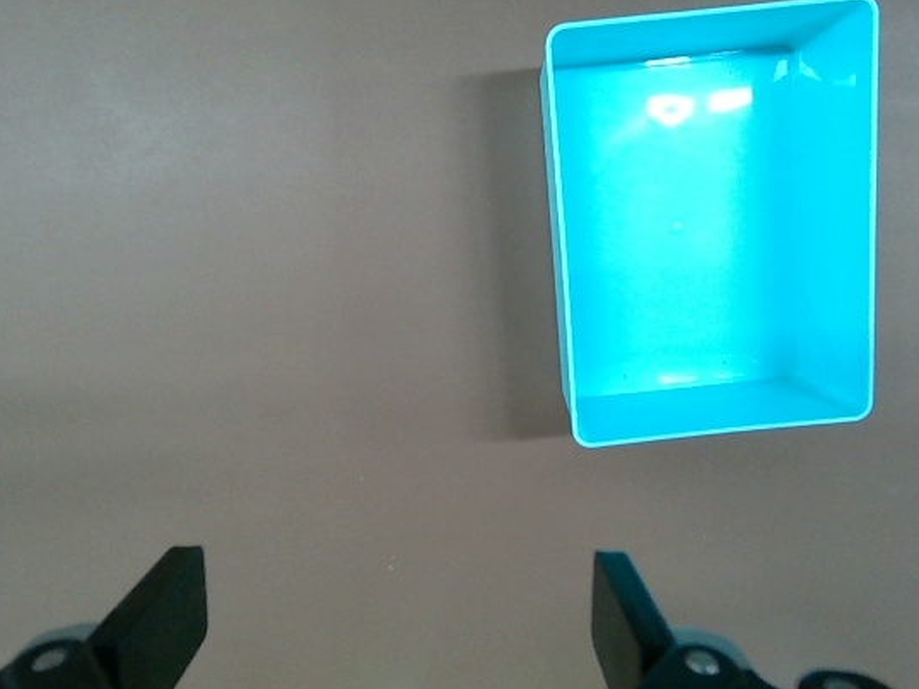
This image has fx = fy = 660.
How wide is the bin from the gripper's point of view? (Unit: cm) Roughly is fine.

about 25 cm

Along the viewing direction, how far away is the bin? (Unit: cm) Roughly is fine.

about 60 cm

